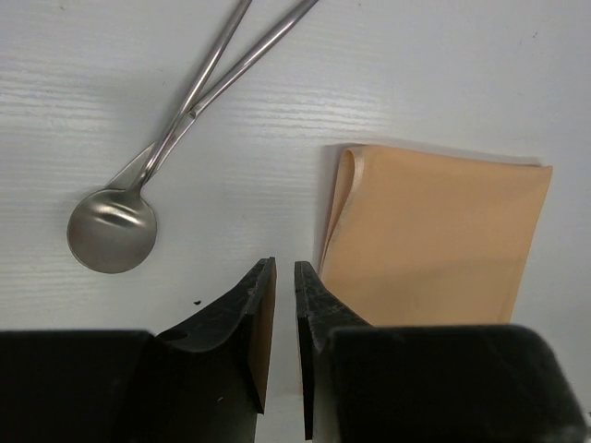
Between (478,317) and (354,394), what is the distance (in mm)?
420

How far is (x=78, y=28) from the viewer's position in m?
0.194

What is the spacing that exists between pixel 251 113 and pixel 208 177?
0.171 ft

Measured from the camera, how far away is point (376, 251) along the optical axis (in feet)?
1.032

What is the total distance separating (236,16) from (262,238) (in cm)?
14.8

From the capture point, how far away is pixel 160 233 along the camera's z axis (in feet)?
0.795

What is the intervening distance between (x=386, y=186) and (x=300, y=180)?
0.256 feet

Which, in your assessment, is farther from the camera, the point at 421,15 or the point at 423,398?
the point at 421,15

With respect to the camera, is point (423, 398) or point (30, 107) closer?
point (423, 398)

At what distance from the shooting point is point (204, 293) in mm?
266

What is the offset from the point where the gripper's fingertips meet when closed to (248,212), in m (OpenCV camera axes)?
(-0.030, -0.026, 0.113)

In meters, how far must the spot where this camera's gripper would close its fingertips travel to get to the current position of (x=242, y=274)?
0.131

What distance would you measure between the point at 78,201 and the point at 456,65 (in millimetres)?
300

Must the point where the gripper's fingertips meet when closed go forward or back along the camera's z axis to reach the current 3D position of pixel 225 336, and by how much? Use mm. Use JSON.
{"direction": "back", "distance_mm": 78}

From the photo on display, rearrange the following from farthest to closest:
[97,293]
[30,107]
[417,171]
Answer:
[417,171], [97,293], [30,107]

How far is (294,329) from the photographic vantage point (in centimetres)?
30.6

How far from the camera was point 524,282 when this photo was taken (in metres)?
0.414

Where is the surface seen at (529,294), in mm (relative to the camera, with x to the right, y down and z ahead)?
(275, 81, 425)

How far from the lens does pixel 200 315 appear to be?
0.089 metres

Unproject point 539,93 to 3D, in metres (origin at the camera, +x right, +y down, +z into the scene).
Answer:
(0.230, -0.127, 0.341)

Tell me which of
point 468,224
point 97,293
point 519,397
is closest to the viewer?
point 519,397

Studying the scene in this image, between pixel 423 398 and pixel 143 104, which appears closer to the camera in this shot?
pixel 423 398

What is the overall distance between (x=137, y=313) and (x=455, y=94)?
12.02 inches

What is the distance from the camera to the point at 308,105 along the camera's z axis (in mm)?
257

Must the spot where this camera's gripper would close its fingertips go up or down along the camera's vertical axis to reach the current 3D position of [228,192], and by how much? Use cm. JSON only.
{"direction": "up", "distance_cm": 4.0}

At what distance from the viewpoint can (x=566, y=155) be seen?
14.94 inches

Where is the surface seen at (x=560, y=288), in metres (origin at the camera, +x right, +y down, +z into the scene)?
(0.329, 0.077, 0.447)
